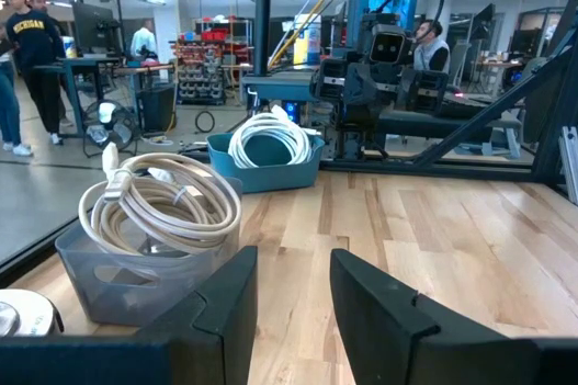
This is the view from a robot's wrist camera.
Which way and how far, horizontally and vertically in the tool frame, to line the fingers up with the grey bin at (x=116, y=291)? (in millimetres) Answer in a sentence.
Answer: Move the gripper 142 mm to the left and 131 mm down.
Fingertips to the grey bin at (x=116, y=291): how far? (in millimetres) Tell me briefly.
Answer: Around 262 mm to the grey bin at (x=116, y=291).
